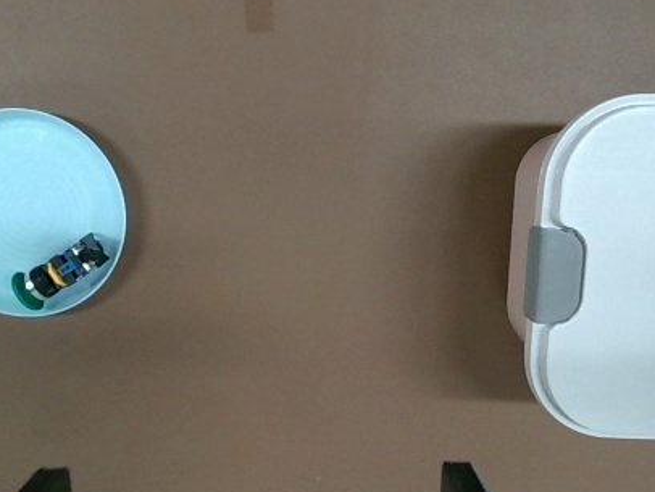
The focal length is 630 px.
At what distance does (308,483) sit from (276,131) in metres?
0.339

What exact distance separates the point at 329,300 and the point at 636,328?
255 millimetres

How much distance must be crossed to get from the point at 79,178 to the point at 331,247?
0.768ft

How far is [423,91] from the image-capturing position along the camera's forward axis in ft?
1.799

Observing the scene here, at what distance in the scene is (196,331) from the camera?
0.581 metres

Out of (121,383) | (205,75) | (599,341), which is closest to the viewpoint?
(599,341)

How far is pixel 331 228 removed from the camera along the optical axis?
56.8cm

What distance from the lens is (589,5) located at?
541 mm

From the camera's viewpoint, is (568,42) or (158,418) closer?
(568,42)

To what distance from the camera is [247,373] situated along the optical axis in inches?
23.21

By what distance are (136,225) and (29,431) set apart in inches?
9.14

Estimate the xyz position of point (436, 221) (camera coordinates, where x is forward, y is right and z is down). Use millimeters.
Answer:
(570, 98, -22)

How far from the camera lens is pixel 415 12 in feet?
1.760

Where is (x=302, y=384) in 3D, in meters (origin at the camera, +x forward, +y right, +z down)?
(0.593, -0.024, 0.131)

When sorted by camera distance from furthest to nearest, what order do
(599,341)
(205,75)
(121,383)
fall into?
(121,383) → (205,75) → (599,341)

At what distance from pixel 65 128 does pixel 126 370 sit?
0.753 ft

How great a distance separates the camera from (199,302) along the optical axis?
57.6 cm

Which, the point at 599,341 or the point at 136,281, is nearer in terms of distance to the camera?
the point at 599,341

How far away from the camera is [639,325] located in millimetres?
430

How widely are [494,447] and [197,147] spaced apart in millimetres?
399

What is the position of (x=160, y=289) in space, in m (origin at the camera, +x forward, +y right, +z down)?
(0.572, -0.155, 0.040)

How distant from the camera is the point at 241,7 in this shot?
53.0 centimetres

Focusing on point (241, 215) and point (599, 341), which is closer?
point (599, 341)
